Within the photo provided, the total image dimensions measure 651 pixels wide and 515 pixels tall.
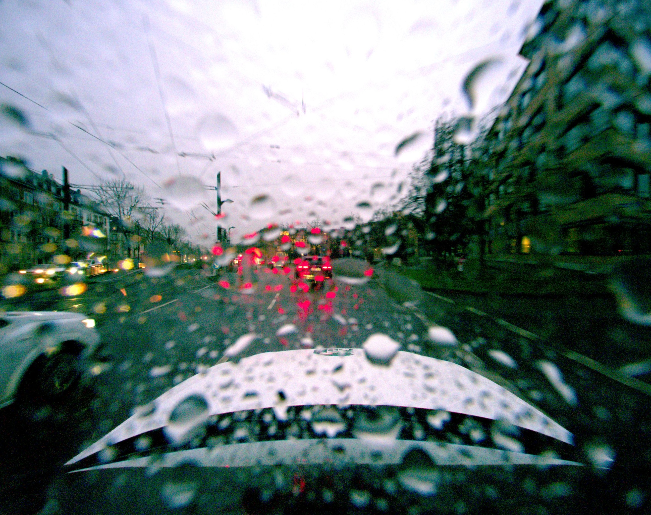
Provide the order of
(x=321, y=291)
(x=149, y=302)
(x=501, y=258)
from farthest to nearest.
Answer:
1. (x=501, y=258)
2. (x=321, y=291)
3. (x=149, y=302)

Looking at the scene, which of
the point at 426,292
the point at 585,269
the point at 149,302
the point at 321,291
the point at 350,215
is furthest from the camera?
the point at 350,215

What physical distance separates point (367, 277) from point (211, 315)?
11.9 metres

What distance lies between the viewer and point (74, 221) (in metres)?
56.1

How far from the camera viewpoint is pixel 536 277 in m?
12.2

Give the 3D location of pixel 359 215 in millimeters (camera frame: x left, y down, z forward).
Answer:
(-2931, -4037, 24504)

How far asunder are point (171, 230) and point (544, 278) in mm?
59560

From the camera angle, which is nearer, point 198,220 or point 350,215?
point 198,220

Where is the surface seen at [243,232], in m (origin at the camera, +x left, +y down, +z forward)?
(6.88, -1.80, 19.39)

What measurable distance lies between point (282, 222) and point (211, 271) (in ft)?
98.9

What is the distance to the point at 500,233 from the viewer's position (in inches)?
1268

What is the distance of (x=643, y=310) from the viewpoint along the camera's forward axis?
19.8 ft

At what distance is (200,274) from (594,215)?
26.3m

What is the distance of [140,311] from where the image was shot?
23.1 ft

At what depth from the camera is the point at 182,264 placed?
58.5ft

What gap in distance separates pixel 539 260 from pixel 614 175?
910 cm

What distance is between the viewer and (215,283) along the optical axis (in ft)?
61.2

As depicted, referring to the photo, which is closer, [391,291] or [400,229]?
[391,291]

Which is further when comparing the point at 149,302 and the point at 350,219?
the point at 350,219

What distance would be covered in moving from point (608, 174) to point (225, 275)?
25235 mm

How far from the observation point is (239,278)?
1930 cm

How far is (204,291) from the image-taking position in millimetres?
18324

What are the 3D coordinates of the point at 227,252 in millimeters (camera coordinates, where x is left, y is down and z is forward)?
(8035, -302, 19094)
